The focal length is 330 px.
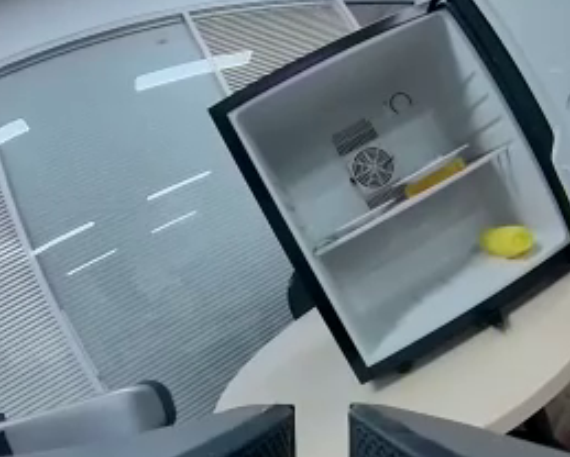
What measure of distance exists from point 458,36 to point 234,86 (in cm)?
144.8

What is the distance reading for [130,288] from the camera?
130.1 cm

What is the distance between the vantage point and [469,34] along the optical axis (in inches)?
16.05

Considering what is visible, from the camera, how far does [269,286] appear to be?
1495 mm

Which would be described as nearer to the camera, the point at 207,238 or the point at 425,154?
the point at 425,154

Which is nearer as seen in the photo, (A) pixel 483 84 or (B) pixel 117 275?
(A) pixel 483 84

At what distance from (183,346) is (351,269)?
3.179 feet

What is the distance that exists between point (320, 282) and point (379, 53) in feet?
1.193

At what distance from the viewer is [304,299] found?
3.667ft

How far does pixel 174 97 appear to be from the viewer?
155.0 centimetres

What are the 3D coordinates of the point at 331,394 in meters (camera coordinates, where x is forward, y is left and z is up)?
(0.518, -0.075, -0.281)

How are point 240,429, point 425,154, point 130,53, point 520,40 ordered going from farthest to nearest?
1. point 130,53
2. point 425,154
3. point 520,40
4. point 240,429

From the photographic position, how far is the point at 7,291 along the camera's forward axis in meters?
1.111

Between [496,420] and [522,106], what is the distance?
396 mm

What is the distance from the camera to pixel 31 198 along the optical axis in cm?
124.1

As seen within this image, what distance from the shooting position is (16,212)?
119.5cm

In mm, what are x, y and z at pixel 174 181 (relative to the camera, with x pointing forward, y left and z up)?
(1464, 494, 214)
